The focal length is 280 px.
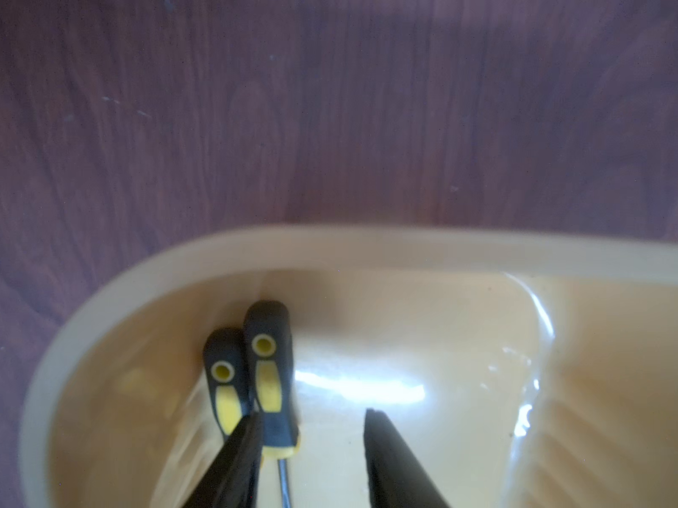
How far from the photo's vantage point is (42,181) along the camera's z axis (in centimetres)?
9.6

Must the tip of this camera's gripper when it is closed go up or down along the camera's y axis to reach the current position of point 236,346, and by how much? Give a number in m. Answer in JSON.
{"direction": "up", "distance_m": 0.021}

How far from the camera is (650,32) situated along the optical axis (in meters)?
0.10

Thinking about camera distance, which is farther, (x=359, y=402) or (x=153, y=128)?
(x=359, y=402)

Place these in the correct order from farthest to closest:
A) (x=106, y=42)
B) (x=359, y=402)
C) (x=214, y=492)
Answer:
(x=359, y=402), (x=106, y=42), (x=214, y=492)

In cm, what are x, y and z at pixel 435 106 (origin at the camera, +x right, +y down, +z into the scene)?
(3.2, -4.7, 10.0)

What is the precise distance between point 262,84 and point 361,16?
1.46 inches

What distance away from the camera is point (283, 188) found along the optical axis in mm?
103

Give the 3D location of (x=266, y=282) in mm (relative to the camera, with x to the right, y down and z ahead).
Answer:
(-28, 10, 107)

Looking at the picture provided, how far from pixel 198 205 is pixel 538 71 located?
4.89 inches

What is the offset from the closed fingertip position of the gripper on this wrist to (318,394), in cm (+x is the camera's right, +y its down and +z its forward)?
(-0.2, 0.4, 2.7)

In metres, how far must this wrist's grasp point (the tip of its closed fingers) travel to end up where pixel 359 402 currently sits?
0.04

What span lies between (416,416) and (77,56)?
0.594 feet

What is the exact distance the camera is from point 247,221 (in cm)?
10.4

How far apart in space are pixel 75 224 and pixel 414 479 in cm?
13.5

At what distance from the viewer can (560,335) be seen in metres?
0.12

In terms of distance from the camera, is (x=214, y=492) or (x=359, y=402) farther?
(x=359, y=402)

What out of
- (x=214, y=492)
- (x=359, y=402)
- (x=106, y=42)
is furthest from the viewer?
(x=359, y=402)

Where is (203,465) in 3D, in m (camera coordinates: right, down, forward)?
(-0.058, 0.085, 0.116)

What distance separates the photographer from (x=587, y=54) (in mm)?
100

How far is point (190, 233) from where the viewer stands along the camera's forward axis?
0.341ft

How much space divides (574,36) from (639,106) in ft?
0.11

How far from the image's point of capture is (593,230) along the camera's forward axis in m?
0.11

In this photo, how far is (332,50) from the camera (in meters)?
0.09

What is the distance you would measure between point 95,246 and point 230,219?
0.05 metres

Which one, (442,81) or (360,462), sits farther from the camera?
(360,462)

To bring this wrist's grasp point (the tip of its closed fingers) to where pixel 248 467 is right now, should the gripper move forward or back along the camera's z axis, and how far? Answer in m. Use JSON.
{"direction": "back", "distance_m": 0.022}
